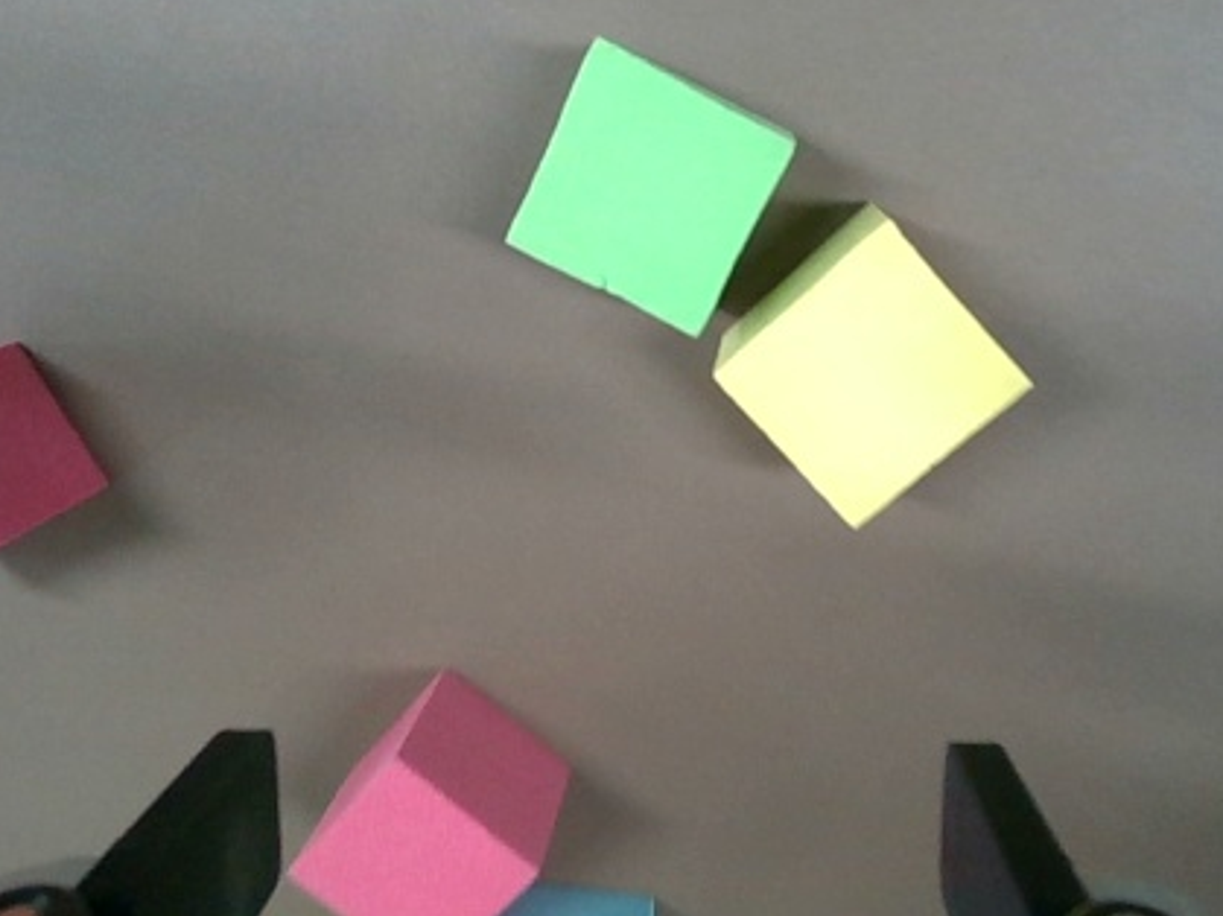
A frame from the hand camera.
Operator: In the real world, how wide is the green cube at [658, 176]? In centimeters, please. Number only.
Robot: 6
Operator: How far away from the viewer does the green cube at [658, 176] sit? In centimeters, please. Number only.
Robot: 30
